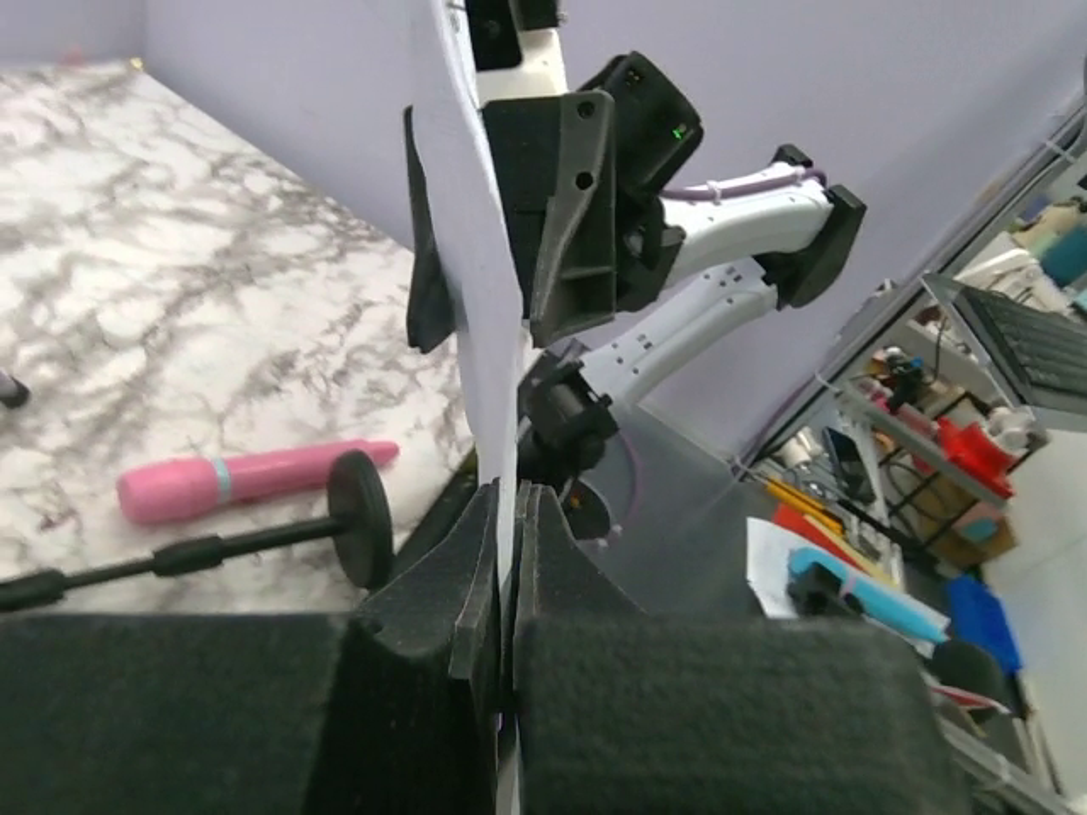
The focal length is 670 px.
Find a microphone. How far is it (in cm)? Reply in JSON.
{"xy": [179, 488], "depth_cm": 48.5}
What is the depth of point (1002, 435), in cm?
132.0
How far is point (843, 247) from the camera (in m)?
0.58
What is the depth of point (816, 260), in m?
0.58
